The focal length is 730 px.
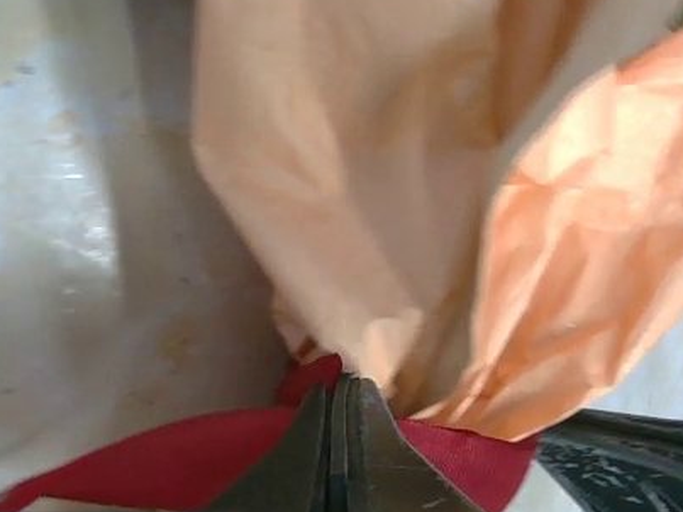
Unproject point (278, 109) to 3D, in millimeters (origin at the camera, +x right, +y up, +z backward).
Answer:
(-12, 28, -141)

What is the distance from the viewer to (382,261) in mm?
146

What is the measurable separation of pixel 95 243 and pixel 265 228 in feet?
0.159

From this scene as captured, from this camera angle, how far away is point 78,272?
16.7cm

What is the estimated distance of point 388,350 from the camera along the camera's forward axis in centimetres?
14.8

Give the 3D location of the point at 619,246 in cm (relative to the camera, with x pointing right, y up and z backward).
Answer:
(6.1, 0.2, -16.1)

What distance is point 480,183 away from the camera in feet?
0.457

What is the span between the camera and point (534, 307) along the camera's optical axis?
0.519ft

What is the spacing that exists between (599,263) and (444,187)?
4.4 cm

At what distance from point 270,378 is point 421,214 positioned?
0.274ft

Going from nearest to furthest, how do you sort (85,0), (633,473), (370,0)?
(370,0) → (85,0) → (633,473)

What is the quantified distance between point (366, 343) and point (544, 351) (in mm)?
43

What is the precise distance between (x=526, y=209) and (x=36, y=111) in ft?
0.341

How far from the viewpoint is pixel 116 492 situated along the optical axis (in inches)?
5.51

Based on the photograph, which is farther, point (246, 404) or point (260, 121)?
point (246, 404)

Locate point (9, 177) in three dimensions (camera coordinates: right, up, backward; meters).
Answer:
(-0.070, 0.016, -0.155)

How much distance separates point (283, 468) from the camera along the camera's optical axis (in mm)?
96

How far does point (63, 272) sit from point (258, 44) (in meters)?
0.069

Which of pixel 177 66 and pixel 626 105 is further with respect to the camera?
pixel 177 66

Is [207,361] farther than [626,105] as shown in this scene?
Yes

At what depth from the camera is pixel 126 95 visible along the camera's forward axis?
0.554 feet

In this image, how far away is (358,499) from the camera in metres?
0.085

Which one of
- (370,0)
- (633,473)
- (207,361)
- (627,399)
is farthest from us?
(627,399)
